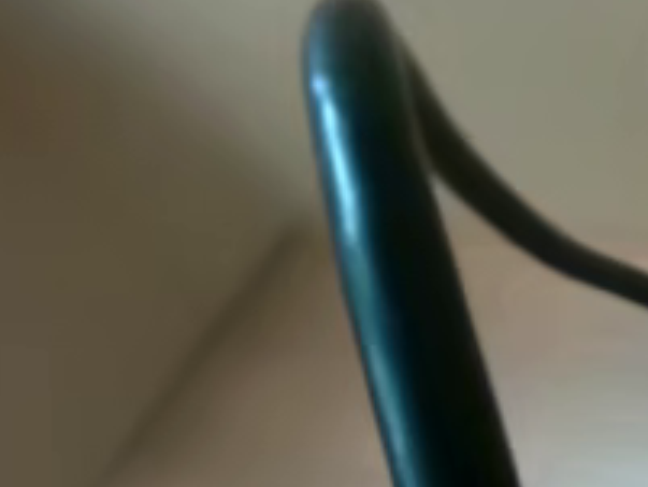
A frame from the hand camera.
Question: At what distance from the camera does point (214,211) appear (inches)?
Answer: Maybe 39.9 in.

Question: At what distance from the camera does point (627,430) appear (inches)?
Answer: Maybe 23.0 in.

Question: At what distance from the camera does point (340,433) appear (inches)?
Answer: Maybe 30.4 in.

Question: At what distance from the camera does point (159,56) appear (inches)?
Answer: Maybe 36.0 in.

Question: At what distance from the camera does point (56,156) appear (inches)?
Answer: Maybe 36.9 in.

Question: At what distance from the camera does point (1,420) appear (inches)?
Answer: Maybe 36.8 in.

